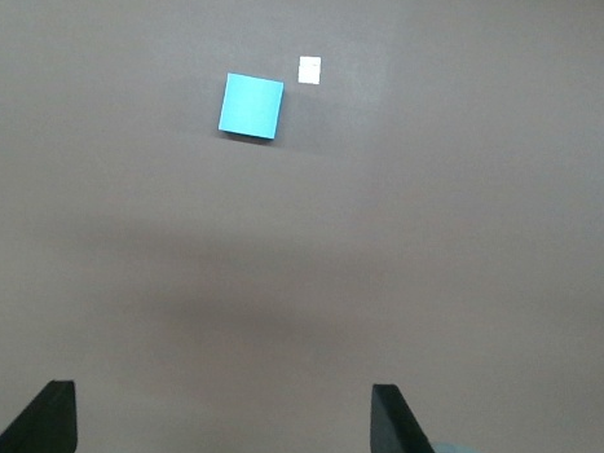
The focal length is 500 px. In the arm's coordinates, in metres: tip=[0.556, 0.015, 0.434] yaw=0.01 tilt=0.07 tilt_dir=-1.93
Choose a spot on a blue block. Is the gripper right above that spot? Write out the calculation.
Blue block: at (251, 101)
Going straight down, the gripper lands at: (258, 197)
Error right in the image ≈ -0.006 m
Error up in the image ≈ 0.112 m
Image right, in the arm's axes = (cos(yaw), sin(yaw)) = (cos(0.01), sin(0.01)) = (1.000, 0.010)
Image up, in the arm's axes = (-sin(yaw), cos(yaw)) = (-0.010, 1.000)
Move = error right · image right + error up · image up = -0.006 · (1.000, 0.010) + 0.112 · (-0.010, 1.000) = (-0.007, 0.112) m
Target = tip + move = (0.556, 0.015) + (-0.007, 0.112) = (0.549, 0.127) m
Distance to move = √((-0.007)² + 0.112²) = 0.112 m
Lined up (within 0.02 m)? 0.112 ≥ 0.02, so no
